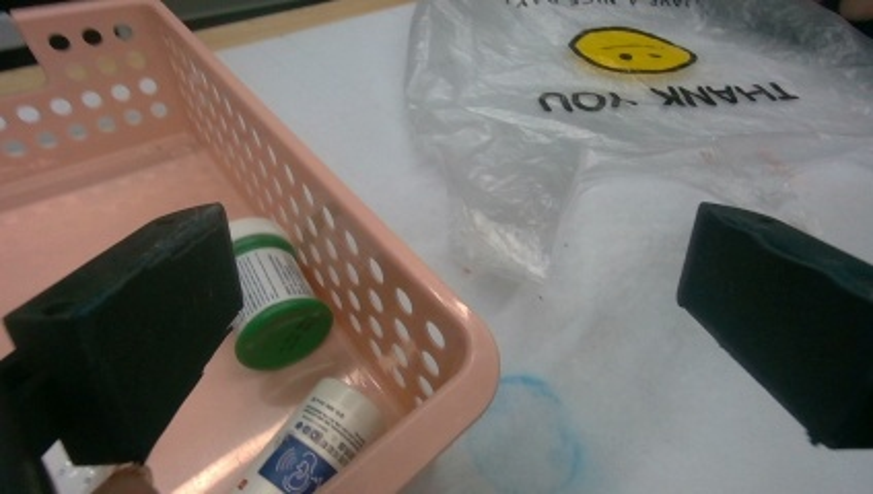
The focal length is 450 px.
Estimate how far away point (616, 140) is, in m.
0.320
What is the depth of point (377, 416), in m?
0.154
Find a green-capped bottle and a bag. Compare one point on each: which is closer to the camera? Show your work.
Green-capped bottle: at (274, 303), depth ≈ 16.7 cm
Bag: at (620, 114), depth ≈ 34.4 cm
Comparison: 16.7 < 34.4
Answer: green-capped bottle
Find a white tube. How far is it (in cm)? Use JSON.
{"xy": [320, 433], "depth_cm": 14.2}
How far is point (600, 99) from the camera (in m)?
0.356
